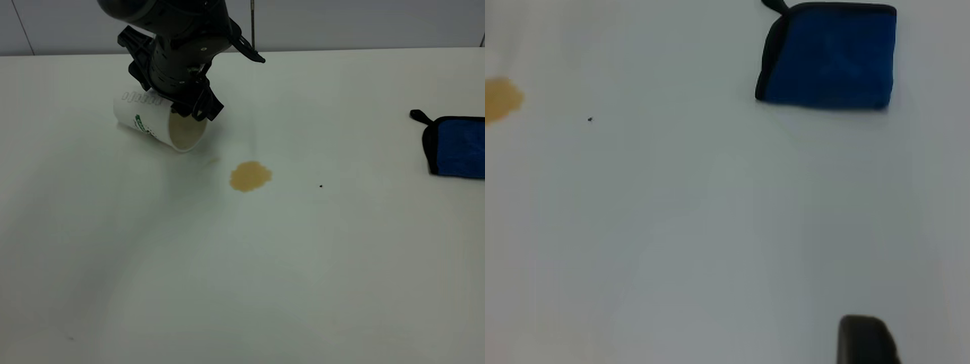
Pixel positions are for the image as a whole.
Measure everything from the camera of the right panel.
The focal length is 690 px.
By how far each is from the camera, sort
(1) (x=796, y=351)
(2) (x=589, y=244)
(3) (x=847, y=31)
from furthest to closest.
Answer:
1. (3) (x=847, y=31)
2. (2) (x=589, y=244)
3. (1) (x=796, y=351)

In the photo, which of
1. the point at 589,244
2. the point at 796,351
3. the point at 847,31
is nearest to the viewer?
the point at 796,351

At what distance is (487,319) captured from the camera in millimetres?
506

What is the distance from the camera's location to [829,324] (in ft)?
1.605

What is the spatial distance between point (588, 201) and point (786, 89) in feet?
0.628

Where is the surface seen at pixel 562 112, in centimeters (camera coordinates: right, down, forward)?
(-14.5, -6.1, 60.3)

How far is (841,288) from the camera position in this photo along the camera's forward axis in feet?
1.649

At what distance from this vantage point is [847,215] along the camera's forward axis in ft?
1.752

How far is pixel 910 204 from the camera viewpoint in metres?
0.536

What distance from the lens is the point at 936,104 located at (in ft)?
1.917

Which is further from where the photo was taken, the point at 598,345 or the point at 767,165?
the point at 767,165

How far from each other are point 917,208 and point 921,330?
9.8 centimetres

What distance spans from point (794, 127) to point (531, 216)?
0.746ft

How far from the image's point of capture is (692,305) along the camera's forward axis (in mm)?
502

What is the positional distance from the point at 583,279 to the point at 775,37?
0.273m

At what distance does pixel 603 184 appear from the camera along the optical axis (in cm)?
56.1

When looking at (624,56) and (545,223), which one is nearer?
(545,223)

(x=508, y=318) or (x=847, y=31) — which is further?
(x=847, y=31)

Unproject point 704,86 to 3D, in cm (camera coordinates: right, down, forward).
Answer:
(-2.0, -8.5, 60.9)

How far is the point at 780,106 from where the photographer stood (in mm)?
592

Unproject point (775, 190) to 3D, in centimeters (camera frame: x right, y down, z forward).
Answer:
(3.9, 0.7, 54.9)

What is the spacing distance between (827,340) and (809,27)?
28.1 centimetres

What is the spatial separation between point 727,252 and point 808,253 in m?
0.061
